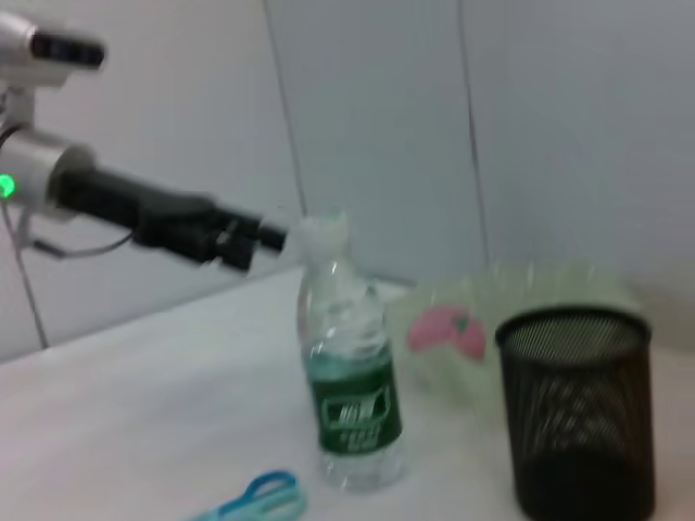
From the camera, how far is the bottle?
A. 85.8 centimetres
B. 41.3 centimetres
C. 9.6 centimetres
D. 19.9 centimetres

B

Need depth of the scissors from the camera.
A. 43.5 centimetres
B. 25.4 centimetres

A

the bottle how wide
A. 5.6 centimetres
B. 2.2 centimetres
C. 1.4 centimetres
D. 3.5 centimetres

A

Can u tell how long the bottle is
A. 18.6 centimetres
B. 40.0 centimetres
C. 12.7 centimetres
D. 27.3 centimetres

A

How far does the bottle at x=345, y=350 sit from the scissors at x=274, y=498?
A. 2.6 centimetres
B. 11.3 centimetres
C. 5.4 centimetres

B

